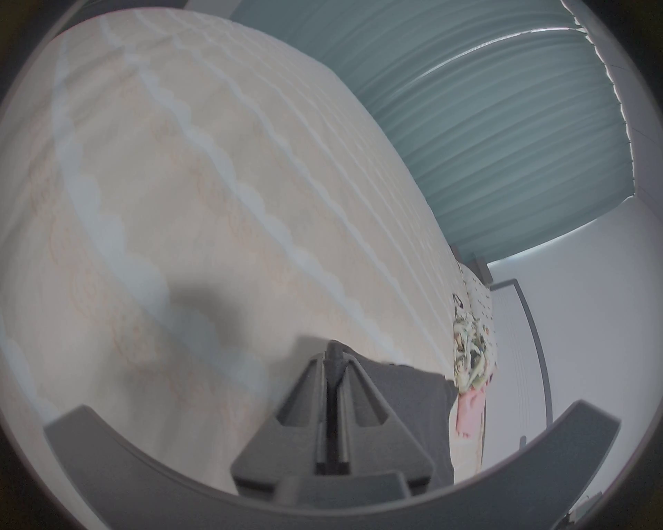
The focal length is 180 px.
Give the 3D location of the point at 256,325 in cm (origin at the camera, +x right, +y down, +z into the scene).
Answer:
(-3.7, 3.0, 8.4)

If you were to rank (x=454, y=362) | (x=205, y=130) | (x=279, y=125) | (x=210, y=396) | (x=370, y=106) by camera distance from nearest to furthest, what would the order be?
1. (x=210, y=396)
2. (x=205, y=130)
3. (x=279, y=125)
4. (x=454, y=362)
5. (x=370, y=106)

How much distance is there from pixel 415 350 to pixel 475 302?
1.079m

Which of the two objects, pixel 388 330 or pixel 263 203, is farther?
pixel 388 330

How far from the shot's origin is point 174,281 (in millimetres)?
62

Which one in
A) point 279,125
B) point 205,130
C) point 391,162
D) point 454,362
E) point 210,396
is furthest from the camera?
point 391,162

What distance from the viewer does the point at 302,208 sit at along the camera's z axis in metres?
0.137

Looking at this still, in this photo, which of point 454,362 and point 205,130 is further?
point 454,362

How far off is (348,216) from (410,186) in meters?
0.645

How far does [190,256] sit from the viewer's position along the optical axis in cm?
7.0

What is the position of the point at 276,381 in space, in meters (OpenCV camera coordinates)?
(-0.028, 0.059, 0.080)

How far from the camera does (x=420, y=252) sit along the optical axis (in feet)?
1.226

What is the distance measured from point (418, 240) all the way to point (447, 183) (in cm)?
118.3

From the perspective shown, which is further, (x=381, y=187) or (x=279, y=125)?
(x=381, y=187)

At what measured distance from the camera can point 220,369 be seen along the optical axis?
2.52 inches

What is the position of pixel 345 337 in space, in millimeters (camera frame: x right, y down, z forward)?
(11, 53, 125)

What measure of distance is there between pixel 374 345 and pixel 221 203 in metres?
0.156

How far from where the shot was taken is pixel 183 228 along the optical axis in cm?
7.0

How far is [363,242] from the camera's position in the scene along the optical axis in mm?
191

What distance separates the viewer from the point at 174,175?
0.229 feet

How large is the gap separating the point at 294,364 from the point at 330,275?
68 millimetres

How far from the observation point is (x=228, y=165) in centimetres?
9.7

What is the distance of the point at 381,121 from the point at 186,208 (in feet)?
4.807
